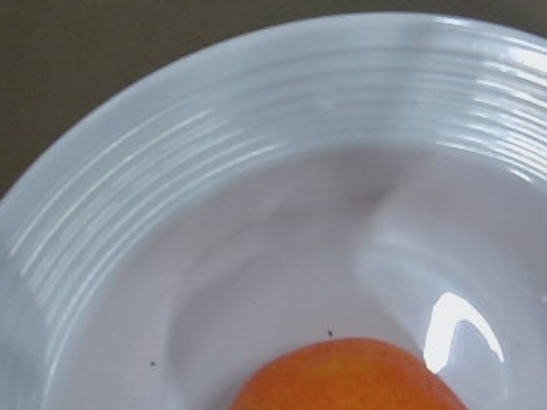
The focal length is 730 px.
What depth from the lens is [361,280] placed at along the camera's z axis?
0.189m

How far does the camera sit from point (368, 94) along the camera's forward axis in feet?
0.525

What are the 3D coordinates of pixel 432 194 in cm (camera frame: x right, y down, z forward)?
(3.9, -0.3, 17.7)

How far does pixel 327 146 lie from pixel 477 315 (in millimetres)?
66

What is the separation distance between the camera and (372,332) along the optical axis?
19.2 centimetres

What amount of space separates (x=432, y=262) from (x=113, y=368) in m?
0.084

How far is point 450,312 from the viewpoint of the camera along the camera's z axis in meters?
0.194

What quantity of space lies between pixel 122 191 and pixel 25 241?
23mm

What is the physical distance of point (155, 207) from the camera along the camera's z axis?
0.161m

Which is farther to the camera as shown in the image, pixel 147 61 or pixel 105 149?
pixel 147 61

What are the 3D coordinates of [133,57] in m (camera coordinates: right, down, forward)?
(-0.036, -0.038, 0.183)

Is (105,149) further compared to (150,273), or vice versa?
(150,273)

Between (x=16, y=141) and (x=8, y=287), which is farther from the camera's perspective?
(x=16, y=141)

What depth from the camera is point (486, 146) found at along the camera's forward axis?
169 millimetres

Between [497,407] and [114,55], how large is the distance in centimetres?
13.8

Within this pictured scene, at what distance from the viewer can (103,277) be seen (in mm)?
165

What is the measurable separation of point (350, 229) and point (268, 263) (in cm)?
2.3

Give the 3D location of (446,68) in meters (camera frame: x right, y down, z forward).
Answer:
(0.038, -0.030, 0.159)

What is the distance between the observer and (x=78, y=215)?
0.158 m

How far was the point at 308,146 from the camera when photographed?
0.538 feet
